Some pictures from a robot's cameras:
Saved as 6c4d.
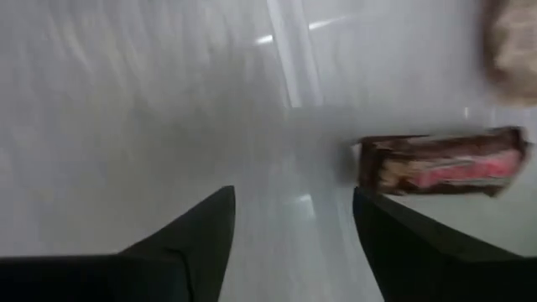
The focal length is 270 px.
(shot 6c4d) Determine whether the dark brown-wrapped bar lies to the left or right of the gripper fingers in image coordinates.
right
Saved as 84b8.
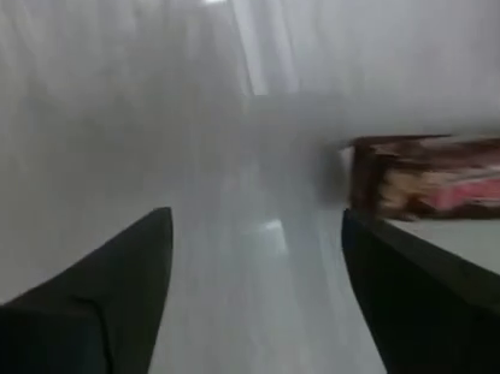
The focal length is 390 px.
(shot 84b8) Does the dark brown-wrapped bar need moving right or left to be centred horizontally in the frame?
left
